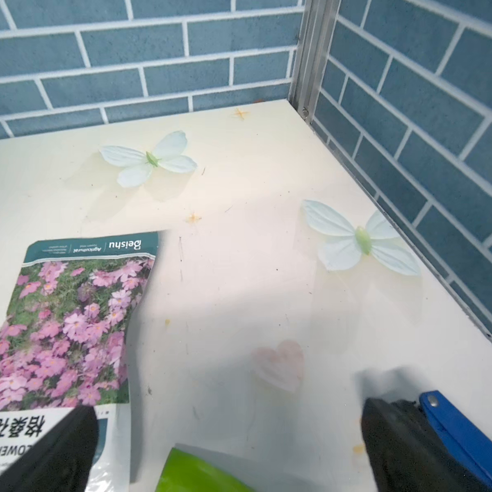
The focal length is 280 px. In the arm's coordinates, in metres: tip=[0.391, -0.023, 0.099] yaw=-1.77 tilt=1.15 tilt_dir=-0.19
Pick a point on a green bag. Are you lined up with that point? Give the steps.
Green bag: pixel (199, 472)
Going straight down, the gripper lands at: (222, 448)
Error right in the image ≈ -0.013 m
Error up in the image ≈ -0.012 m
Image right, in the arm's axes = (cos(yaw), sin(yaw)) = (cos(-1.77), sin(-1.77)) = (-0.198, -0.980)
Image up, in the arm's axes = (-sin(yaw), cos(yaw)) = (0.980, -0.198)
Move = error right · image right + error up · image up = -0.013 · (-0.198, -0.980) + (-0.012) · (0.980, -0.198) = (-0.009, 0.015) m
Goal = tip + move = (0.391, -0.023) + (-0.009, 0.015) = (0.382, -0.008) m
Length of the move = √((-0.009)² + 0.015²) = 0.017 m
Lined up (within 0.02 m)? 0.017 < 0.02, so yes
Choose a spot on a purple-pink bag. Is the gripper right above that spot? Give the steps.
Purple-pink bag: pixel (63, 332)
Going straight down, the gripper lands at: (222, 448)
Error right in the image ≈ -0.112 m
Error up in the image ≈ 0.061 m
Image right, in the arm's axes = (cos(yaw), sin(yaw)) = (cos(-1.77), sin(-1.77)) = (-0.198, -0.980)
Image up, in the arm's axes = (-sin(yaw), cos(yaw)) = (0.980, -0.198)
Move = error right · image right + error up · image up = -0.112 · (-0.198, -0.980) + 0.061 · (0.980, -0.198) = (0.082, 0.098) m
Goal = tip + move = (0.391, -0.023) + (0.082, 0.098) = (0.473, 0.075) m
Length of the move = √(0.082² + 0.098²) = 0.128 m
Lined up (within 0.02 m)? 0.128 ≥ 0.02, so no
